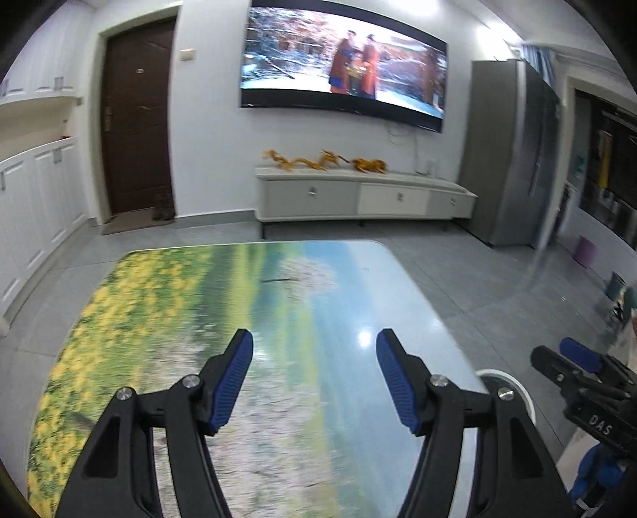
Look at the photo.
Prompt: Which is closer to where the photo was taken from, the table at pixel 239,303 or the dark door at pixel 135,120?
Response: The table

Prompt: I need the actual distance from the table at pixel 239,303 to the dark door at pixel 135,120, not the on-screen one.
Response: 2.370 metres

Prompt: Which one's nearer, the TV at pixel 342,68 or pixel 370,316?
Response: Pixel 370,316

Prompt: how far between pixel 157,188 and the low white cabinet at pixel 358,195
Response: 1.846 metres

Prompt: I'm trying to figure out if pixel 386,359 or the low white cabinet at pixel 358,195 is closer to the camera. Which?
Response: Pixel 386,359

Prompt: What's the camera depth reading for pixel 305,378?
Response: 0.244 metres

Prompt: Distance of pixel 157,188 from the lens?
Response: 1.890 metres

